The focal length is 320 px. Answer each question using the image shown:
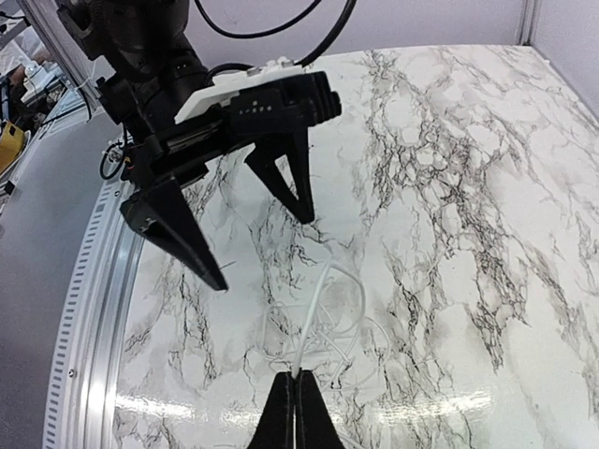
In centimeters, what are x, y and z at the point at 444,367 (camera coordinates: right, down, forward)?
(13.3, 12.6, 24.1)

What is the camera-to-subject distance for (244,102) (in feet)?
0.491

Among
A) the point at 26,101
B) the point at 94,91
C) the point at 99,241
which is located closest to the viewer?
the point at 99,241

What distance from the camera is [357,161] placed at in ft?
1.271

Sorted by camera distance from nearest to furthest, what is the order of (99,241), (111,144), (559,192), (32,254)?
(559,192) < (99,241) < (32,254) < (111,144)

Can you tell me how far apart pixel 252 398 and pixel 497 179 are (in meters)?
0.358

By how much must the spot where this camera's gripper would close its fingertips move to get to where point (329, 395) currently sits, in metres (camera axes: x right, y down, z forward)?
(0.032, 0.098, 0.158)

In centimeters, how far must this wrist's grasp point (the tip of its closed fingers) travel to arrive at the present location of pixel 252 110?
12.1

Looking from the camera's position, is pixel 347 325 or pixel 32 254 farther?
pixel 32 254

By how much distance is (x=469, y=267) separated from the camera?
285mm

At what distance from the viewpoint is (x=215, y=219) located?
1.262 feet

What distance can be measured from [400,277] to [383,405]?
4.79 inches

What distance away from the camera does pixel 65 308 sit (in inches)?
14.30

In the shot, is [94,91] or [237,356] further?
[94,91]

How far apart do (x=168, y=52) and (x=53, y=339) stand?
1.307 ft

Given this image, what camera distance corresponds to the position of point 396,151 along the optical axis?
38.3cm

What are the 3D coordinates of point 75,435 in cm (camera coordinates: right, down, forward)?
(-25.4, 25.0, 26.1)

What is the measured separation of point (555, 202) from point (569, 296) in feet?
0.389

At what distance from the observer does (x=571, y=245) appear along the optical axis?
0.262 meters

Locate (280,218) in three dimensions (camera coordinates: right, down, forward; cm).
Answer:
(-1.3, -0.4, 36.4)

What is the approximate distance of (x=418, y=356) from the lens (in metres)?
0.252

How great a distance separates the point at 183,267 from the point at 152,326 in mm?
78

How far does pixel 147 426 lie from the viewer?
0.260 metres

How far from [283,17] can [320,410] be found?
25.52 inches

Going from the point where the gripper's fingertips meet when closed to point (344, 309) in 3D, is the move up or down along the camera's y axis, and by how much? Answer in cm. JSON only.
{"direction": "down", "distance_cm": 2.9}

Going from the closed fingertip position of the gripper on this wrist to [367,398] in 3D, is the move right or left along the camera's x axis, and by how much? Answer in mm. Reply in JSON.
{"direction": "right", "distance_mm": 63}

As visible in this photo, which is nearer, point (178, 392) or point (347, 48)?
point (178, 392)
